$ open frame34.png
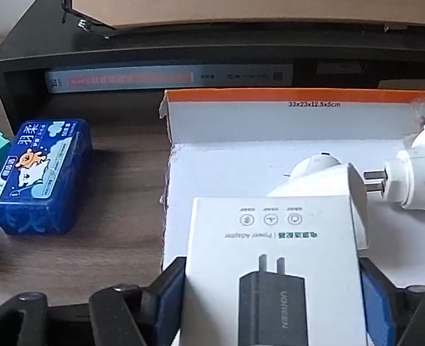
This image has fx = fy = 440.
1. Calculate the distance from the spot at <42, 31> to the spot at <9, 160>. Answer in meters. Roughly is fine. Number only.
0.12
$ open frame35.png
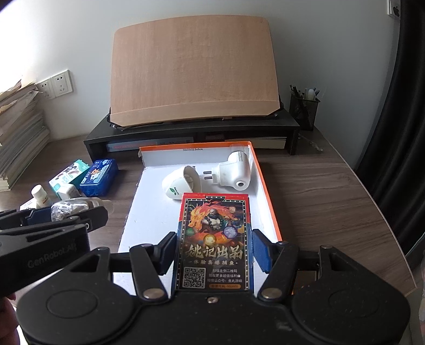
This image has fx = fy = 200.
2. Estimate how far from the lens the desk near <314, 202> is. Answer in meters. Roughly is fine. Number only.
0.33
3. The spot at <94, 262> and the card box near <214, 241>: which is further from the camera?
card box near <214, 241>
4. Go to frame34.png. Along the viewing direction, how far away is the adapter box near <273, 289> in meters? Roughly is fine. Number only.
0.13
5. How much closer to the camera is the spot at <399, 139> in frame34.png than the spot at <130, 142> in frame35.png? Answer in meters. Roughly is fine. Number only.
0.14
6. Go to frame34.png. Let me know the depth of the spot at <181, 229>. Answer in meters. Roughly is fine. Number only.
0.29
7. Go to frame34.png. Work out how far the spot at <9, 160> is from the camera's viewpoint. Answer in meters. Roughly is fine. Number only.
0.29
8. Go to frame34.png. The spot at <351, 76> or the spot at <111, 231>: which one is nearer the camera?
spot at <111, 231>
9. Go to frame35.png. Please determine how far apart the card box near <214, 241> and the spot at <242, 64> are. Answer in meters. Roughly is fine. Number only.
0.41
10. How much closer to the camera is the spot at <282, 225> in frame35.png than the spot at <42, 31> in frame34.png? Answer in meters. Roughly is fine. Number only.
0.05
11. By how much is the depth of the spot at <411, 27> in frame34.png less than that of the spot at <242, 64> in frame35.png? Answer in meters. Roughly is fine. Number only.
0.08
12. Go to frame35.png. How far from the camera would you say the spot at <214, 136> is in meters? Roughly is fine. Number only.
0.50
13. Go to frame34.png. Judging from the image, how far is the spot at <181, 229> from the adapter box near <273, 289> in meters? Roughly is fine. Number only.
0.16
